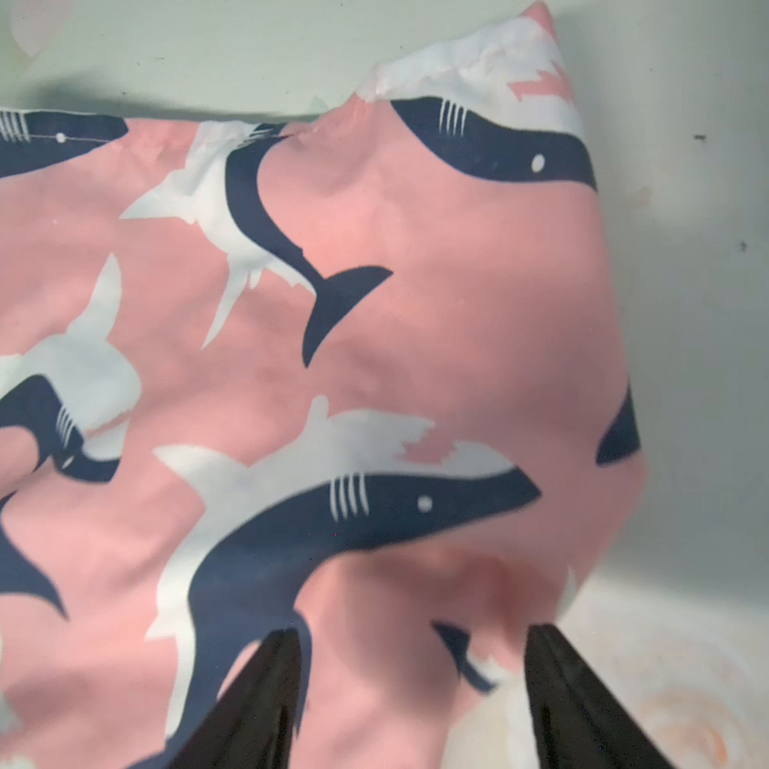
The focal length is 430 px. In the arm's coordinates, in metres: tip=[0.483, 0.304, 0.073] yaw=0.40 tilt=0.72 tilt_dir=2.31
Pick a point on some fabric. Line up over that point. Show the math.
Fabric: pixel (145, 455)
Spot straight below the gripper: (445, 583)
Gap right in the image: about -0.100 m
Gap up in the image: about 0.040 m
Image right, in the arm's axes = (cos(yaw), sin(yaw)) = (cos(0.40), sin(0.40)) = (0.921, 0.389)
Image up, in the arm's axes = (-sin(yaw), cos(yaw)) = (-0.389, 0.921)
Move = gap right * image right + gap up * image up = -0.100 * (0.921, 0.389) + 0.040 * (-0.389, 0.921) = (-0.108, -0.002) m
Goal = tip + move = (0.483, 0.304) + (-0.108, -0.002) = (0.375, 0.302) m
Distance to move = sqrt((-0.108)^2 + (-0.002)^2) = 0.108 m
Lined up before moving (within 0.02 m)? 0.108 >= 0.02, so no
